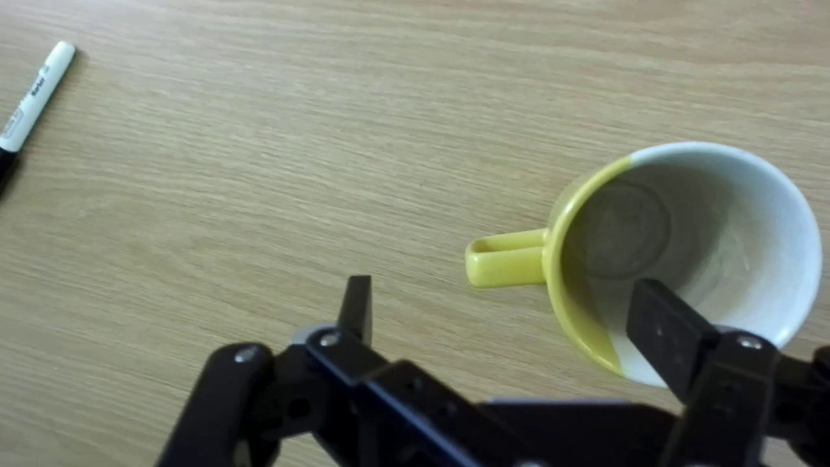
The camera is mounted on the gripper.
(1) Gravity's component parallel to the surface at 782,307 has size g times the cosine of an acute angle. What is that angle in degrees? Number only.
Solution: 13
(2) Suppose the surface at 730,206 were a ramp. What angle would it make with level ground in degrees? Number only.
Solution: 86
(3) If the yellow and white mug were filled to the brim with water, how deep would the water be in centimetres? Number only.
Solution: 9.3
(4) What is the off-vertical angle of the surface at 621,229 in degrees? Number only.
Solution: 90
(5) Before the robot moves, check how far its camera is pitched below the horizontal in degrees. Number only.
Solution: 77
